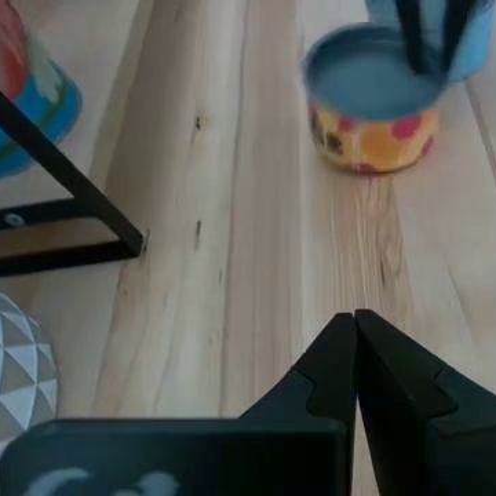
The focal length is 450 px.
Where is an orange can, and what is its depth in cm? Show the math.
Position in the image: (375, 115)
Edge pixels: (308, 104), (443, 91)
Apparent size = √((443 − 308)² + (104 − 91)²) = 136 px
Physical size ≈ 5.6 cm
Depth = focal length × physical size ÷ apparent size = 450 × 5.6 ÷ 136 = 18.5 cm
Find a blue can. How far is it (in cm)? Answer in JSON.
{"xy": [473, 54], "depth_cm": 22.4}
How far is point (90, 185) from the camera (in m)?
0.18
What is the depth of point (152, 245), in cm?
21.6
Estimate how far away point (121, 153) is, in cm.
25.6
